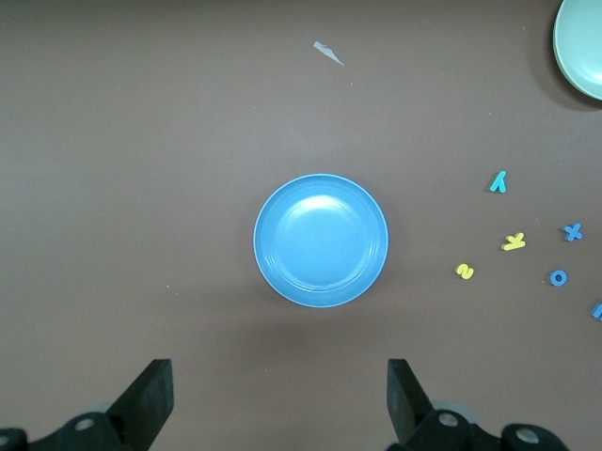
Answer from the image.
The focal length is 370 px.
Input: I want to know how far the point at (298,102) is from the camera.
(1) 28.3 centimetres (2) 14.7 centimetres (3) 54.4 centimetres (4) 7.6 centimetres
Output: 3
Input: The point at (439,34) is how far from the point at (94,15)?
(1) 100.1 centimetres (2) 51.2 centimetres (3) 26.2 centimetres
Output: 2
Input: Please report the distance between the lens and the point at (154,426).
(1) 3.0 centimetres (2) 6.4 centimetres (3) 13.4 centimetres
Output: 3
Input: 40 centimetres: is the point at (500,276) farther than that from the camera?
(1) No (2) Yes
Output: 2
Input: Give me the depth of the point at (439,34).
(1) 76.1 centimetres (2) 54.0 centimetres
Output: 2
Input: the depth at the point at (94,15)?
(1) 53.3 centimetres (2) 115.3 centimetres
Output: 1
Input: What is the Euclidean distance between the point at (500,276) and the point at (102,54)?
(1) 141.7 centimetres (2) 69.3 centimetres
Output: 2
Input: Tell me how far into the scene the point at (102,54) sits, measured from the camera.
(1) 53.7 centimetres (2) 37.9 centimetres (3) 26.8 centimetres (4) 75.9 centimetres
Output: 1
